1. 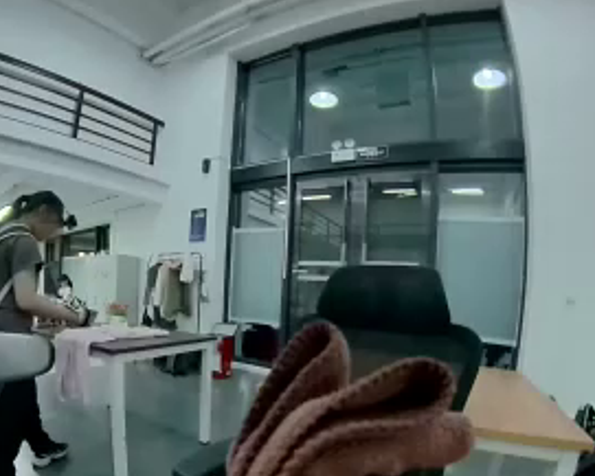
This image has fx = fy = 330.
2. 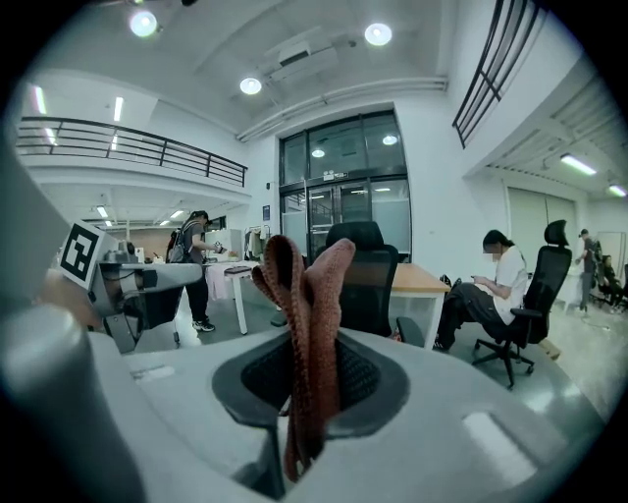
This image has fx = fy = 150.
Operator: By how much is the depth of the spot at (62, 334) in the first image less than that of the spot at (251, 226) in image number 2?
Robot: 9.4 feet
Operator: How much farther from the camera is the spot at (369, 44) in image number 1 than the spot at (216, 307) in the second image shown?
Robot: 6.4 feet
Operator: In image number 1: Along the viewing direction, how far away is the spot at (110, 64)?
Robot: 13.7 feet
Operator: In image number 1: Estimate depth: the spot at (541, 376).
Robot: 7.8 feet
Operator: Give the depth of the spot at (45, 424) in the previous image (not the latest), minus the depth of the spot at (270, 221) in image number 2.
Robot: -7.5 feet
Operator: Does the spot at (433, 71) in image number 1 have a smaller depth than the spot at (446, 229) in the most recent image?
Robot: Nope
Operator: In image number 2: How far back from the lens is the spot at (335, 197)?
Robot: 11.4 feet
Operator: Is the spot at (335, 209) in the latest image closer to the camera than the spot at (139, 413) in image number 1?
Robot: Nope
